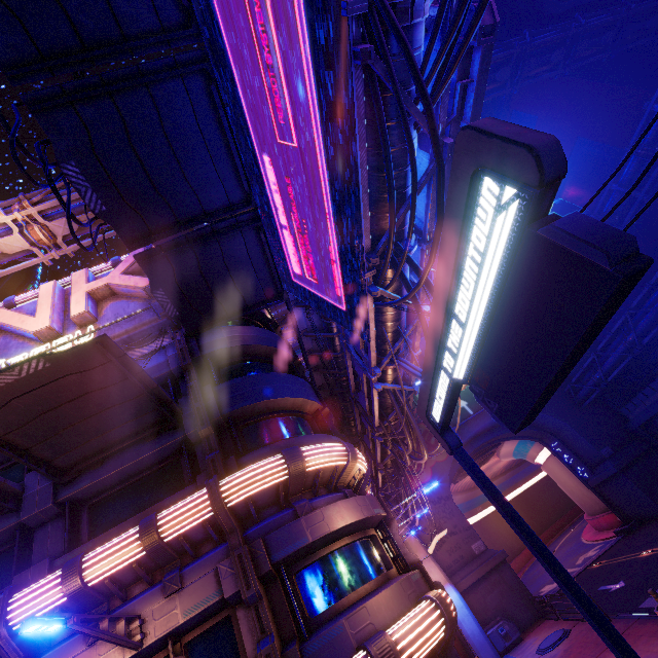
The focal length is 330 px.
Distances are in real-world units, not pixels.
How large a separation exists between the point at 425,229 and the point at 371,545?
31.5 ft

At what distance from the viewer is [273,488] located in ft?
30.4

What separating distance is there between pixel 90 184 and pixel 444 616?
14153 mm

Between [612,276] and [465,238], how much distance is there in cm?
135

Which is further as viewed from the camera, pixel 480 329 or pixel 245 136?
pixel 245 136

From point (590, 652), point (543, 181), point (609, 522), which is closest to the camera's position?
point (543, 181)

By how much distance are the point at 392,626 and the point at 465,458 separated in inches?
185

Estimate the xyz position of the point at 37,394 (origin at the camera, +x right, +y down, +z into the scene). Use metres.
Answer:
(-7.45, 1.67, 8.41)

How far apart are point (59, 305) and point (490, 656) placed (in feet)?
95.5

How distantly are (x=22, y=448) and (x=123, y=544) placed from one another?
421cm

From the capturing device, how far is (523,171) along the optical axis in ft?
7.96

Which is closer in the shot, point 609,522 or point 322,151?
point 322,151

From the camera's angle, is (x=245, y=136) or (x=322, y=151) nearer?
(x=322, y=151)

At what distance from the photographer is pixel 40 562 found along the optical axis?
8805mm

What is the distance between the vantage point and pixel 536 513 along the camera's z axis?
59406mm

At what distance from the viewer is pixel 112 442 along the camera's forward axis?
34.7 ft

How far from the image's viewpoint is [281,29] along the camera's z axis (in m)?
5.75

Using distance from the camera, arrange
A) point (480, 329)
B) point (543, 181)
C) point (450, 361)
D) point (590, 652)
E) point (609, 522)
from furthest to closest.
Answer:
1. point (609, 522)
2. point (590, 652)
3. point (450, 361)
4. point (480, 329)
5. point (543, 181)

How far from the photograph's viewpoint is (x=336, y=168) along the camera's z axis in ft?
22.6

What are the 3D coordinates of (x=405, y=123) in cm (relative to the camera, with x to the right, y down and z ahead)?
(130, -347, 557)

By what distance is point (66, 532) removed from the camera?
9.50 metres

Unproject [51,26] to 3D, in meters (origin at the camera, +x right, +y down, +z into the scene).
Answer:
(-5.67, -6.20, 6.74)

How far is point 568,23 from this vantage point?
23781mm
